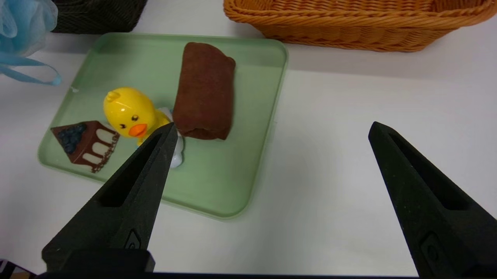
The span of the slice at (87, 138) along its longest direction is 0.092 m.
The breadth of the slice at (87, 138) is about 0.063 m.
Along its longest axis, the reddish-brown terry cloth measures 0.123 m.
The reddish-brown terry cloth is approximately 0.072 m in width.
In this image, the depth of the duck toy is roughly 0.273 m.
